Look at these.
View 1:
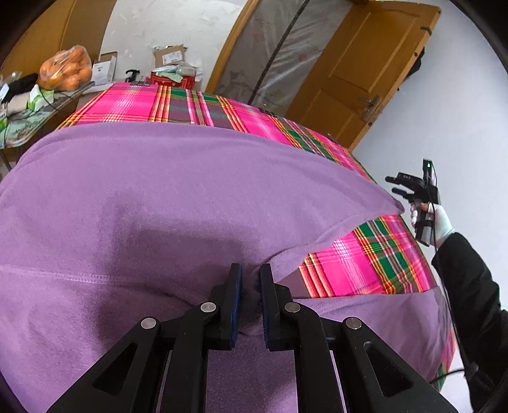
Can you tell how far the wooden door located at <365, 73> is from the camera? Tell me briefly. Maybe 81.6 centimeters.
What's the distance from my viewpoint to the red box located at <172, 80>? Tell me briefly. Maybe 88.7 centimeters.
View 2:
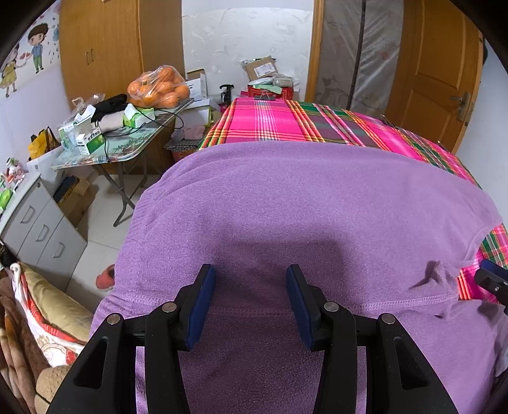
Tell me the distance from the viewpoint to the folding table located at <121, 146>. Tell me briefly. It's roughly 51.5 centimeters from the lens.
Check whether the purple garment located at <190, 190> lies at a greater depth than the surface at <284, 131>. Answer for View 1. no
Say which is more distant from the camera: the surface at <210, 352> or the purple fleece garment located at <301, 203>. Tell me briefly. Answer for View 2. The purple fleece garment located at <301, 203> lies farther out.
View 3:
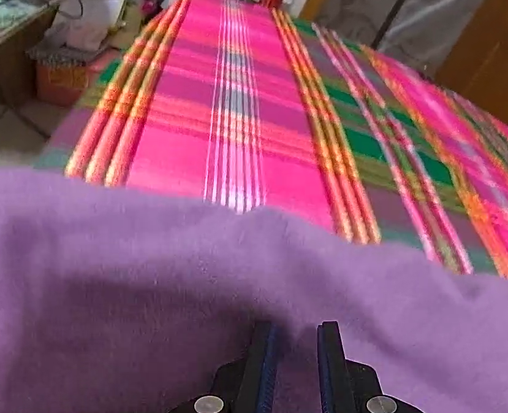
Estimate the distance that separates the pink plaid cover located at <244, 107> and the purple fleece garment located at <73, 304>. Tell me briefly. Looks like 19.4 centimeters.
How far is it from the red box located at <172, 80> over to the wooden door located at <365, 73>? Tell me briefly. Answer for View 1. Close to 119.2 centimeters.
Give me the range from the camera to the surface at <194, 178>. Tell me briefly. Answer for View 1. 17.4 centimeters.
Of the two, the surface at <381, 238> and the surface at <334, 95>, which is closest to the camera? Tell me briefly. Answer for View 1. The surface at <381, 238>, it seems.
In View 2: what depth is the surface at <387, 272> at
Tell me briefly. That's 11.7 centimeters.
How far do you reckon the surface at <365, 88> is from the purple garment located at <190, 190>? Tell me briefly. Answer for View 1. approx 123.9 centimeters
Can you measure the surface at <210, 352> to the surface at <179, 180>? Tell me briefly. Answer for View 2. About 14.6 centimeters, straight-line.
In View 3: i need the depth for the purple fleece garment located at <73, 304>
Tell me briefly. Somewhere near 10.0 centimeters.
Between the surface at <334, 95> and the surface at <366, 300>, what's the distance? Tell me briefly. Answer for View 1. The distance is about 141.2 centimeters.
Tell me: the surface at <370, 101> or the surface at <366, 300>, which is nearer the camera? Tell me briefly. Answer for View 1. the surface at <366, 300>
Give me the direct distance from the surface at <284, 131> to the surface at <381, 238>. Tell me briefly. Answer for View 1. The distance is about 30.1 centimeters.
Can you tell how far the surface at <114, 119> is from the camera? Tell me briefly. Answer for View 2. The camera is 59.9 centimeters from the surface at <114, 119>.
